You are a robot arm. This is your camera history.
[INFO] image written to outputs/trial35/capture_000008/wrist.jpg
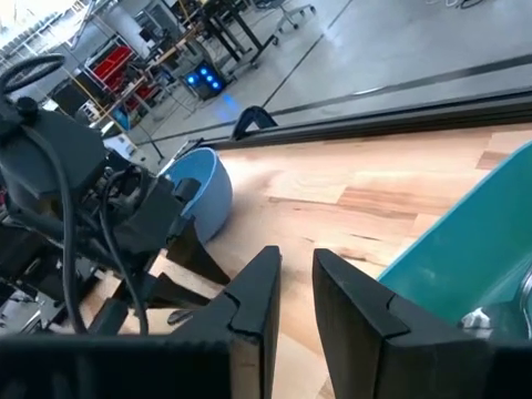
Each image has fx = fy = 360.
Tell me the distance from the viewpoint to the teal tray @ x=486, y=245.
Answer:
8 inches.
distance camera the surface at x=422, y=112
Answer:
13 inches.
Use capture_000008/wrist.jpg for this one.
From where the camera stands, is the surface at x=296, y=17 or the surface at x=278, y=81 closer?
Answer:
The surface at x=278, y=81.
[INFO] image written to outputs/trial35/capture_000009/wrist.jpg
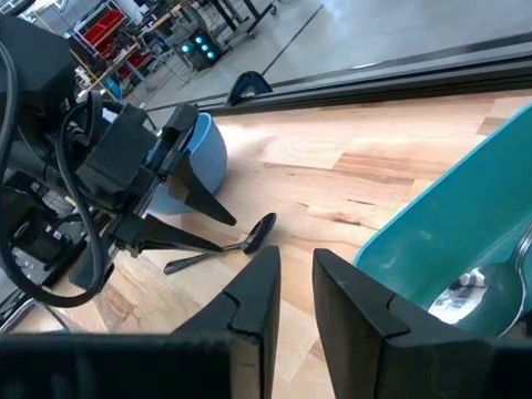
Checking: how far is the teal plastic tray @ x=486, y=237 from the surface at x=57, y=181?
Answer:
12 inches.
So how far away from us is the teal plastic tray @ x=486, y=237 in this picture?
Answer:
8 inches.
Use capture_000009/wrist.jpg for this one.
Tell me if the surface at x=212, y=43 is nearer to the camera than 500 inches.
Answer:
Yes.
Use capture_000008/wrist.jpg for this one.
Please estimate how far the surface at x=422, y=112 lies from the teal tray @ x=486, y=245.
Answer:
7 inches.
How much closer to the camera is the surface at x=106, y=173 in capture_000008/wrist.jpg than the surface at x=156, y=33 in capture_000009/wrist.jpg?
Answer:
188 inches.
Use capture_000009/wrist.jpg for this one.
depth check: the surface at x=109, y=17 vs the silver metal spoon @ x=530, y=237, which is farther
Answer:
The surface at x=109, y=17.
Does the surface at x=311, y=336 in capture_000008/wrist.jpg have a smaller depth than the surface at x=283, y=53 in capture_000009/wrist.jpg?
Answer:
Yes.
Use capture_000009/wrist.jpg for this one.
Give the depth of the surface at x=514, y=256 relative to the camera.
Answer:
7 inches.
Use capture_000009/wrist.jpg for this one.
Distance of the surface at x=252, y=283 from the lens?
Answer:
3 inches.
